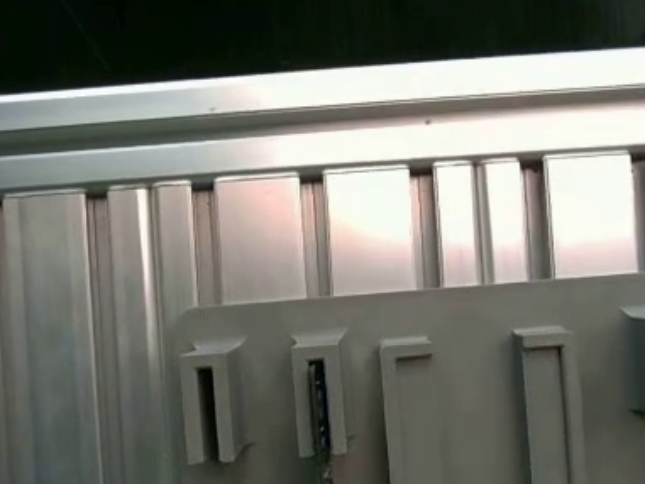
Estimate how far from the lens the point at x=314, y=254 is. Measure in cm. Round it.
25 cm
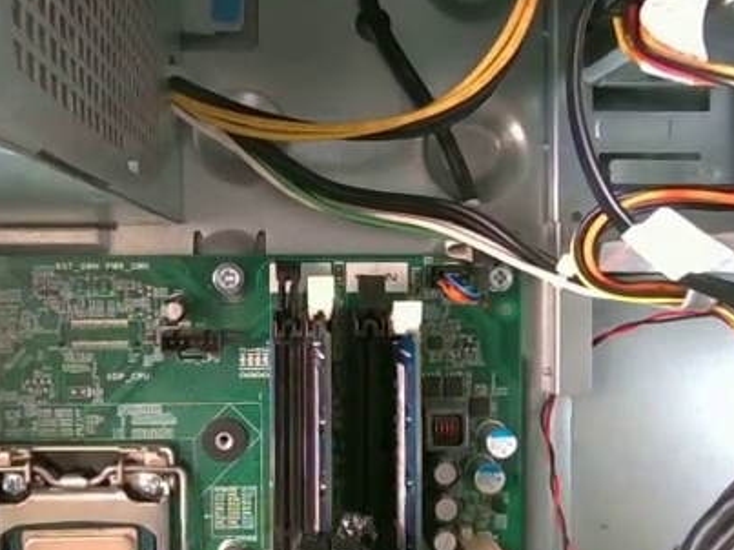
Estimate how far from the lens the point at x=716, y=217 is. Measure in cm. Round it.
14 cm
